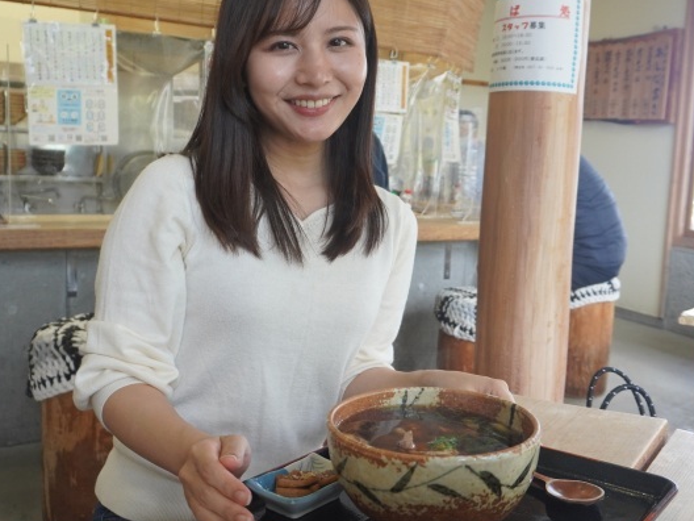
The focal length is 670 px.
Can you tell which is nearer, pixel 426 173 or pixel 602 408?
pixel 602 408

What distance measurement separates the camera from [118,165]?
189 inches

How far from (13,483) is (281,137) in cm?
242

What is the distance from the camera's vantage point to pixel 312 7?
1002 millimetres

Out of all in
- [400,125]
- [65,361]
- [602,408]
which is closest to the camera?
[602,408]

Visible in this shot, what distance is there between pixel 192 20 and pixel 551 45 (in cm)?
252

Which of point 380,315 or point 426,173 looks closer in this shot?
point 380,315

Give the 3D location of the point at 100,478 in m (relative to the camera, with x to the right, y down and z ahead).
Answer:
(-0.42, 0.37, 1.14)

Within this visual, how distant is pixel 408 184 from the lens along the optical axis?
14.5ft

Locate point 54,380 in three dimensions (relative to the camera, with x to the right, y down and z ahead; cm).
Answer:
(-99, 41, 228)

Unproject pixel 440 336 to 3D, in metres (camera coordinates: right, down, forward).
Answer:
(0.53, 0.42, 3.76)

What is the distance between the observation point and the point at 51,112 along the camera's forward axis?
326 centimetres

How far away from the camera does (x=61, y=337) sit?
2.28m

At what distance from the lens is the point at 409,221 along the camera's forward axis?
127 cm

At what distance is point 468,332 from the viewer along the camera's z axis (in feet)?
11.6

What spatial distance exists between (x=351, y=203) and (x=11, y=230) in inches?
84.1

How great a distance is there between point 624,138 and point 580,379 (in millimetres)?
3175

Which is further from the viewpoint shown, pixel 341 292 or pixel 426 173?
pixel 426 173

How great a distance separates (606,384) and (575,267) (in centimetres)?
96

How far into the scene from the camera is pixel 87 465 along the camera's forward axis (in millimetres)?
2397

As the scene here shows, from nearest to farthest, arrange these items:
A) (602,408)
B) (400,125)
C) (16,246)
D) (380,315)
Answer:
(380,315)
(602,408)
(16,246)
(400,125)

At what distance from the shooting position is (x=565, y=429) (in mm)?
1155

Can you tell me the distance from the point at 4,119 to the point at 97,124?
180 centimetres
